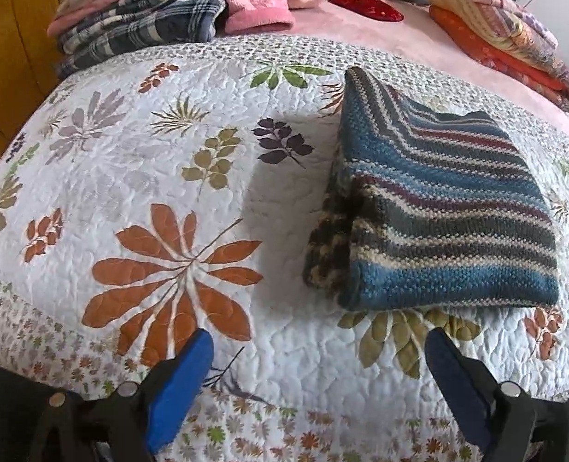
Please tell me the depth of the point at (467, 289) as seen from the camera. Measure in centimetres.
17.4

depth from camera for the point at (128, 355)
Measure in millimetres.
193

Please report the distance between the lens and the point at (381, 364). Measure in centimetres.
19.4

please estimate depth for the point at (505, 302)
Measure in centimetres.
17.8

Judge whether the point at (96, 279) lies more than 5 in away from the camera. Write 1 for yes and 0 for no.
1

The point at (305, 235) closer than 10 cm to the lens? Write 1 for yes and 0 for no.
0

